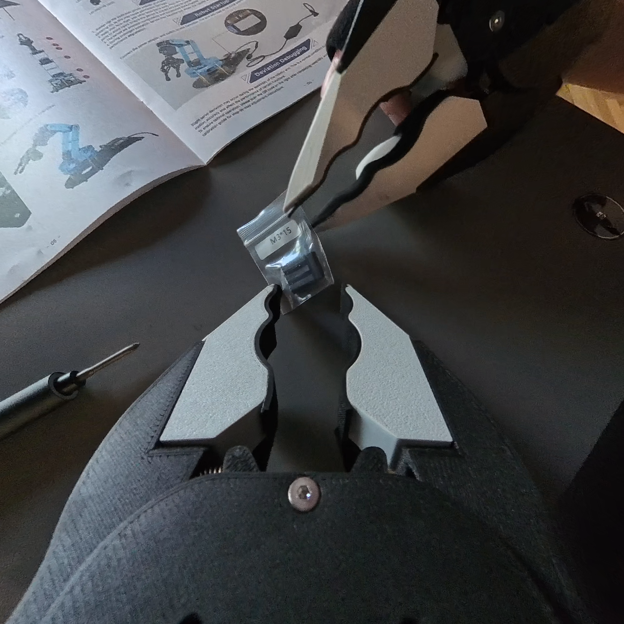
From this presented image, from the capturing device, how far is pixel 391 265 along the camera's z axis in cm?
16.1

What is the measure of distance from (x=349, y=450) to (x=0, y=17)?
1.303 ft

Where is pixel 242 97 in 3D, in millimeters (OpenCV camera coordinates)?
(-51, -160, 195)

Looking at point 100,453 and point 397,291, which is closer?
point 100,453

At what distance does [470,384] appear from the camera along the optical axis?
141 mm

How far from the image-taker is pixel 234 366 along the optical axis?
0.084 meters

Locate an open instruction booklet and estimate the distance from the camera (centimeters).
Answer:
(101,118), 17.7 centimeters

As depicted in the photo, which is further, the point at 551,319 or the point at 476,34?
the point at 551,319

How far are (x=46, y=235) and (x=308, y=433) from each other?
0.193 metres

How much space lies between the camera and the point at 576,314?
0.153 meters

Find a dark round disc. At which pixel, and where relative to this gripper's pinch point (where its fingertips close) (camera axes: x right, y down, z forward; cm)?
[599, 216], offset (18.9, -4.8, 1.8)

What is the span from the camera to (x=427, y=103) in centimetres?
12.7

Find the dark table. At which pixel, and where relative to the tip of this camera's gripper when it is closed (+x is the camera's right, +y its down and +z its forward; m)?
(473, 304), offset (0.095, 0.010, 0.002)

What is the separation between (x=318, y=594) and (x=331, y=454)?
0.319ft

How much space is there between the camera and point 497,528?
49mm

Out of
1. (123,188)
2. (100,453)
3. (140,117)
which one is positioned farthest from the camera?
(140,117)

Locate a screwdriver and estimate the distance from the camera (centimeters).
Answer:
[50,388], 12.5 centimeters

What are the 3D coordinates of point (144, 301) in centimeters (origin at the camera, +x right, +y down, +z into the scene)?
(-9.8, -0.6, 15.3)

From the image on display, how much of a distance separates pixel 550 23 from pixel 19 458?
307mm

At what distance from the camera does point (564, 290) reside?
15.7 centimetres

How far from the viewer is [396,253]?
163 mm
